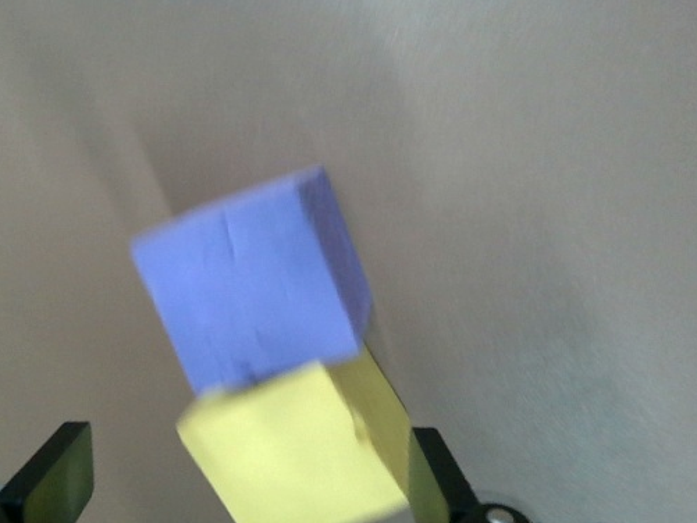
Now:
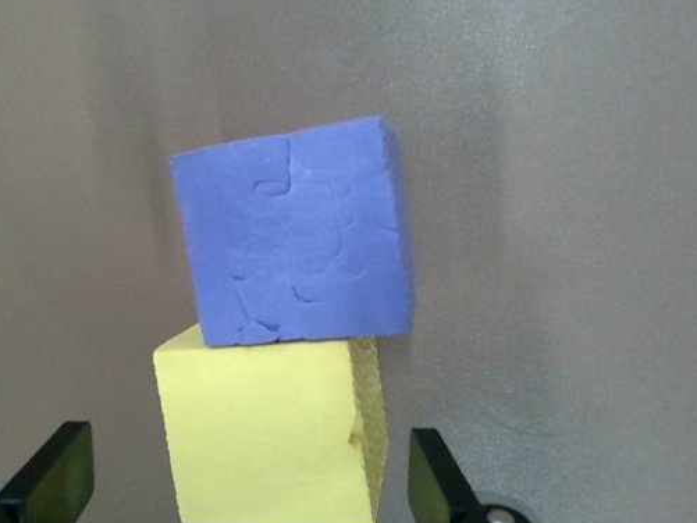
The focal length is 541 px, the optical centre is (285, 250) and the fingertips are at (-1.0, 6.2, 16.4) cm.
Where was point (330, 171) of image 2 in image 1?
[263, 235]
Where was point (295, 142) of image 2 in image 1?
[227, 217]
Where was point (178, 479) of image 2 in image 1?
[236, 515]
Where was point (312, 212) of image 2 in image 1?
[256, 271]
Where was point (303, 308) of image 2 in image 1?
[267, 348]
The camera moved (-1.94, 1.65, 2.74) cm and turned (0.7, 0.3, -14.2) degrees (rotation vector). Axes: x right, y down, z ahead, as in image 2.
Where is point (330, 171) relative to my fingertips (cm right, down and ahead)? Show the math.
In image 1: (263, 235)
Lens distortion: small
Without the rotation = (263, 235) rotated by (-0.7, -0.3, 14.2) degrees = (264, 236)
Disparity in x = 264 - 330 = -66 px
Pixels from centre = 264 - 285 = -21 px
Depth = (focal length * move right - pixels from centre * move ahead) / disparity = (541 * (-1.94) - (-21) * 2.74) / (-66) = (-1049.54 - (-57.54)) / (-66) = -992 / (-66) = 15.0 cm
Right of the camera = (x - centre x) * depth / focal length = (330 - 285) * 15.0 / 541 = 1.2 cm
Down from the camera = (y - centre y) * depth / focal length = (171 - 250) * 15.0 / 541 = -2.2 cm
Offset = (right, down, depth) - fingertips = (1.2, -2.2, 15.0) - (-1.0, 6.2, 16.4) = (2.2, -8.4, -1.4) cm
Between the fingers? no
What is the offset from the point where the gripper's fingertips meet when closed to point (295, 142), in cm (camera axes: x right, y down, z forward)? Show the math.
In image 1: (227, 217)
Lens distortion: small
Without the rotation = (227, 217) rotated by (-0.7, -0.3, 14.2) degrees = (233, 210)
Disparity in y = 210 - 142 = 68 px
Pixels from centre = 210 - 250 = -40 px
Depth = (focal length * move down - pixels from centre * move ahead) / disparity = (541 * 1.65 - (-40) * 2.74) / 68 = (892.65 - (-109.6)) / 68 = 1002.25 / 68 = 14.7 cm
Right of the camera = (x - centre x) * depth / focal length = (295 - 285) * 14.7 / 541 = 0.3 cm
Down from the camera = (y - centre y) * depth / focal length = (142 - 250) * 14.7 / 541 = -2.9 cm
Offset = (right, down, depth) - fingertips = (0.3, -2.9, 14.7) - (-1.0, 6.2, 16.4) = (1.3, -9.1, -1.7) cm
Between the fingers? no
